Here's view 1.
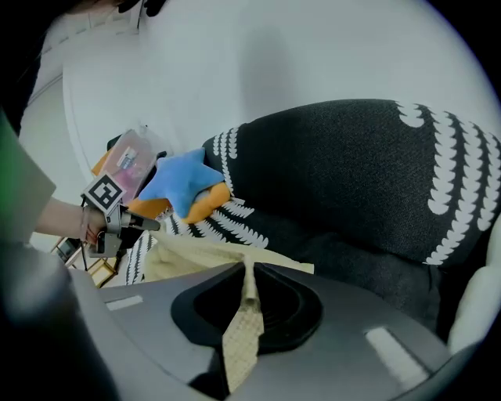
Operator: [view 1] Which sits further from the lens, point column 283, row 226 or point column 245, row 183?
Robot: That's point column 245, row 183.
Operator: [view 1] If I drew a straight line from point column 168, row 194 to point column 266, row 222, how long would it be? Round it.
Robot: 38 cm or so.
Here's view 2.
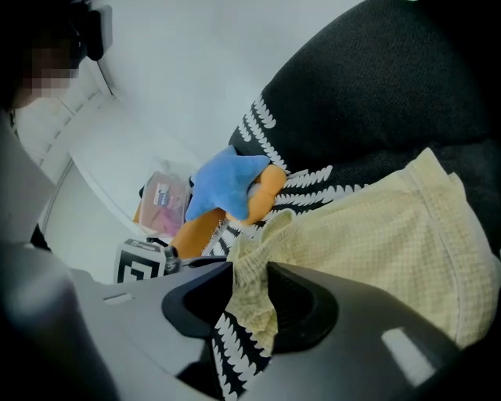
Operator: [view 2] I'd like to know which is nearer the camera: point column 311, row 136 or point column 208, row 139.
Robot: Point column 311, row 136, it seems.
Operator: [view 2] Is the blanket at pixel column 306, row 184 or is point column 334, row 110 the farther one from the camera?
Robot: My answer is the blanket at pixel column 306, row 184.
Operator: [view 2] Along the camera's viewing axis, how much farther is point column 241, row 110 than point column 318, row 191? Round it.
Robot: 18 cm, approximately.
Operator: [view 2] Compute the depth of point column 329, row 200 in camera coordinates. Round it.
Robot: 20 cm from the camera.
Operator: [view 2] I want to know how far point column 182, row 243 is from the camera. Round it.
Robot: I'd estimate 46 cm.
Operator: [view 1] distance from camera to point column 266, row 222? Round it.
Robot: Maybe 31 cm.
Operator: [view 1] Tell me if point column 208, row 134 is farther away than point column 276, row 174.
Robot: yes
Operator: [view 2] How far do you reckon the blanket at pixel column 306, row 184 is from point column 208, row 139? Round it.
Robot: I'd say 72 cm.
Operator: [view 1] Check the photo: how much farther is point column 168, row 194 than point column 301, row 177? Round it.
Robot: Point column 168, row 194 is 15 cm farther back.
